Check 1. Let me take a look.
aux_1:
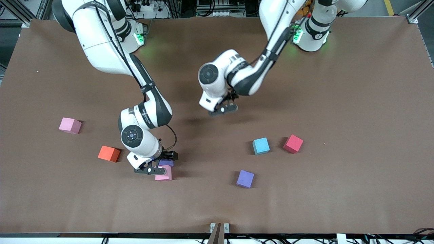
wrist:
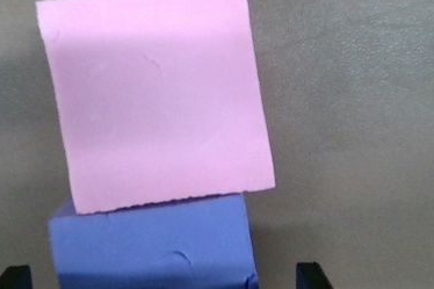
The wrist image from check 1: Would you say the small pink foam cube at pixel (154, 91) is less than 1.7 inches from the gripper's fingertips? no
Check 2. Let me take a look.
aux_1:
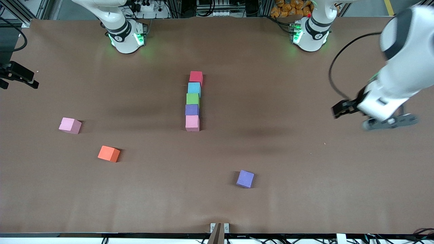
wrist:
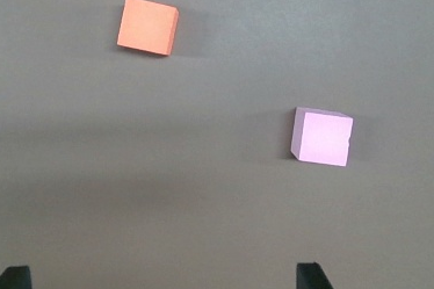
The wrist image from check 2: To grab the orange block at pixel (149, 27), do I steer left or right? left
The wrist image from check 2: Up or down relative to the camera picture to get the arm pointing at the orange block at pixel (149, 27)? up
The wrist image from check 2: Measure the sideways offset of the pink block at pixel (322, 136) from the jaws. right by 6.7 inches
